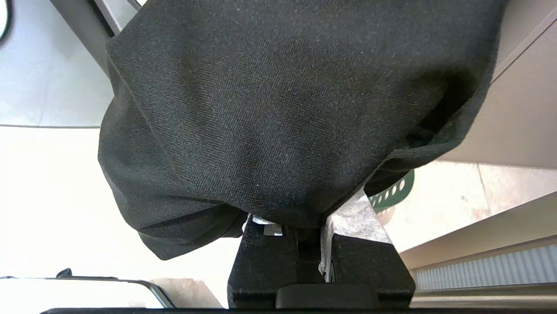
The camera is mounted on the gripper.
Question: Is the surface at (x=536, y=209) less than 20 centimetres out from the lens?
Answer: No

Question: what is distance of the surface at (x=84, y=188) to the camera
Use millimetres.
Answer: Around 761 millimetres

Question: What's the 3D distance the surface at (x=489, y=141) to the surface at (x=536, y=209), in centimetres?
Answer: Around 48 centimetres

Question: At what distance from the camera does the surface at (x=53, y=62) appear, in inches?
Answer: Around 24 inches

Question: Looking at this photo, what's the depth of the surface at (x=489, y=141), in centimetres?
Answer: Around 68 centimetres

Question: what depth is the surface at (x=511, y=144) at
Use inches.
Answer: Around 27 inches

